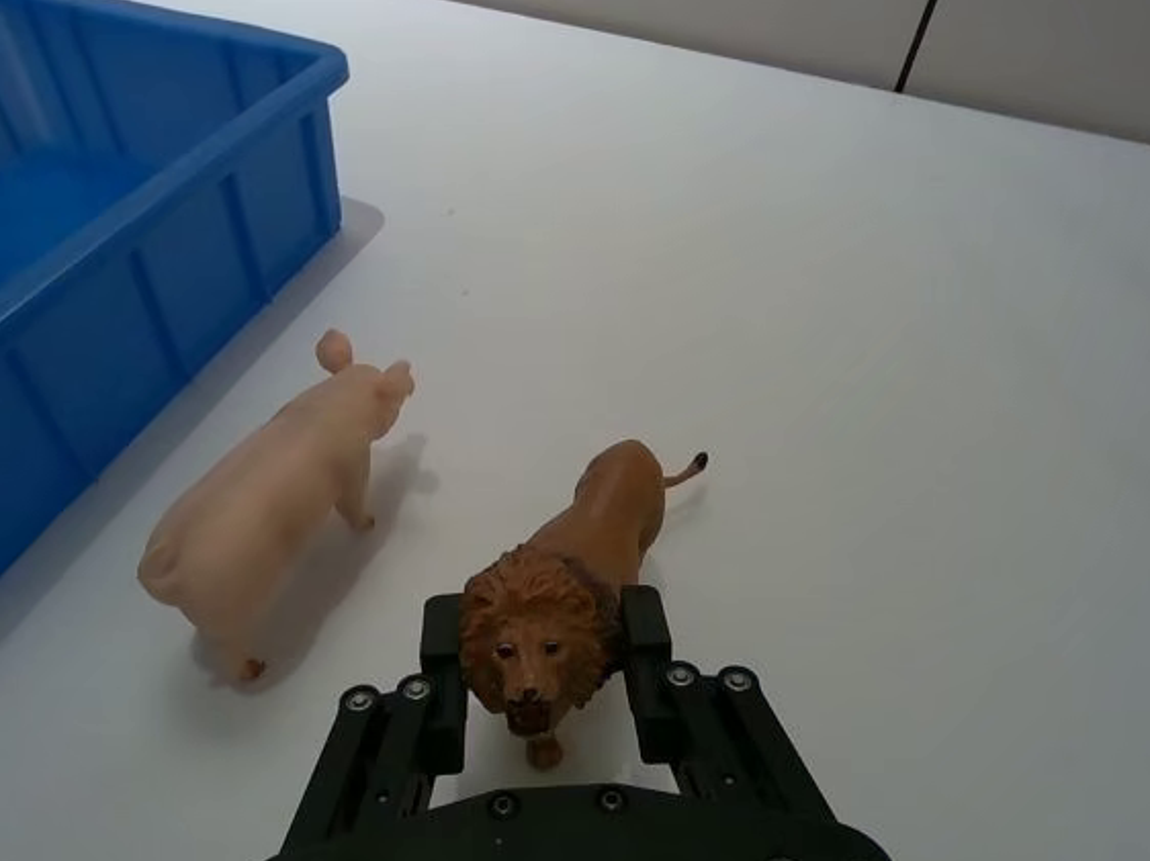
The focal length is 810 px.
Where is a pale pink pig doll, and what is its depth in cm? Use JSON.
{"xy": [222, 555], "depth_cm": 18.2}
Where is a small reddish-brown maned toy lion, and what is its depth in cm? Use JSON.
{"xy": [539, 612], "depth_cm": 15.9}
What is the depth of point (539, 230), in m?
0.351
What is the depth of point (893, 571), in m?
0.236
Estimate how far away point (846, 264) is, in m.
0.339
